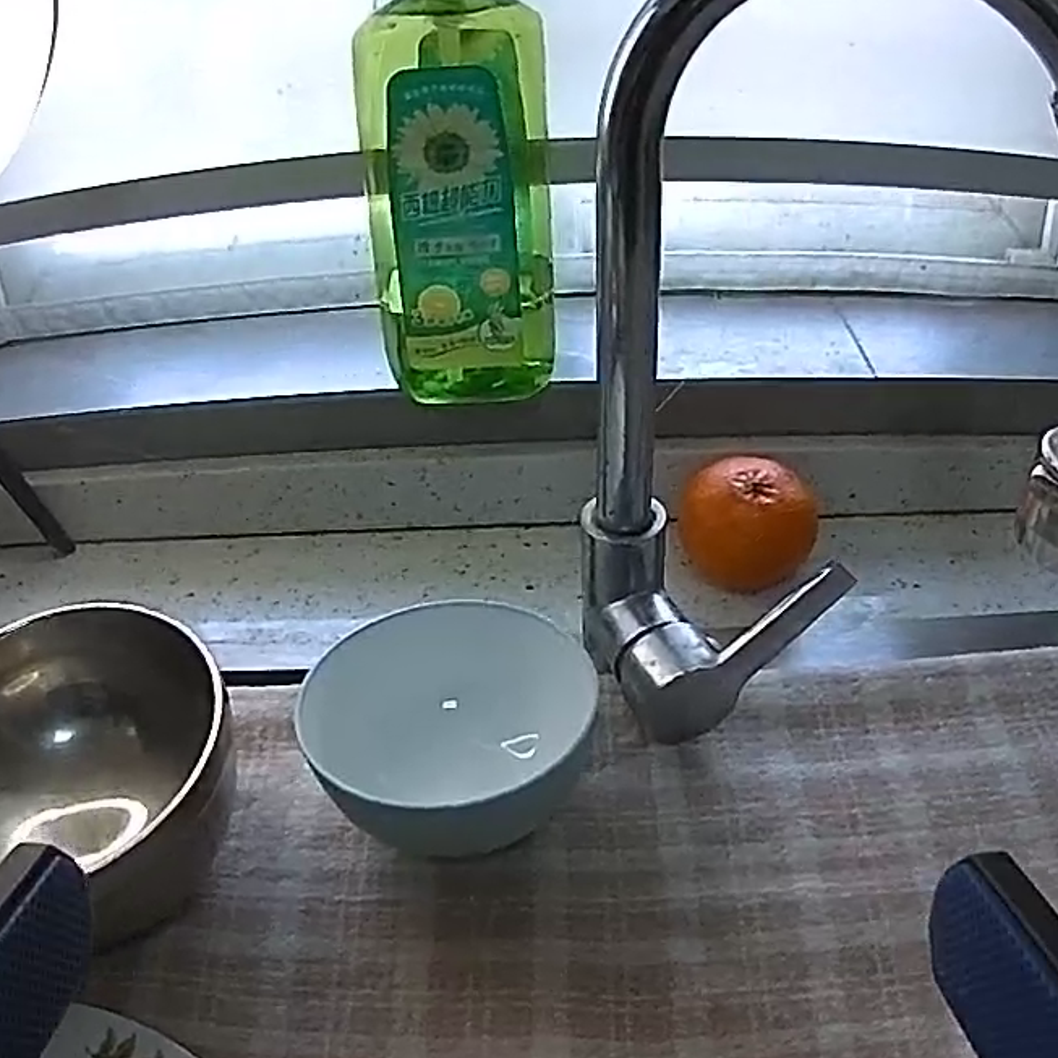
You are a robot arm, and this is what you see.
Take the green soap bottle as the reference point: in the frame, is the blue bowl located at x=443, y=725 up or down from it? down
Is the blue bowl located at x=443, y=725 too wide for gripper fingers that max out at 50mm? Write 1 for yes and 0 for no. 1
